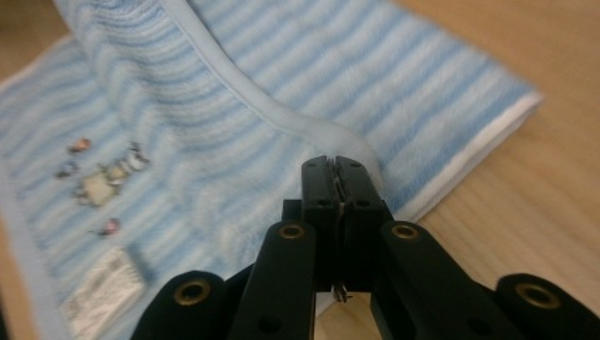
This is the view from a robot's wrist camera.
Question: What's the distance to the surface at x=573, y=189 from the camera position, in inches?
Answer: About 5.6 inches.

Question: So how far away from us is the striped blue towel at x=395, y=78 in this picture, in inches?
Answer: Approximately 7.0 inches.

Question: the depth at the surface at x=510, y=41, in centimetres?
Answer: Close to 18.2 centimetres.

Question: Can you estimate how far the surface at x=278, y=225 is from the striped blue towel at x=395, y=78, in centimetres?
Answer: Roughly 13.5 centimetres.

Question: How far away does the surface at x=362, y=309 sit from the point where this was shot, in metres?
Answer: Maybe 0.134 metres.

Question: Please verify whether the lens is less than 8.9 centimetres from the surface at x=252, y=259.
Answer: no

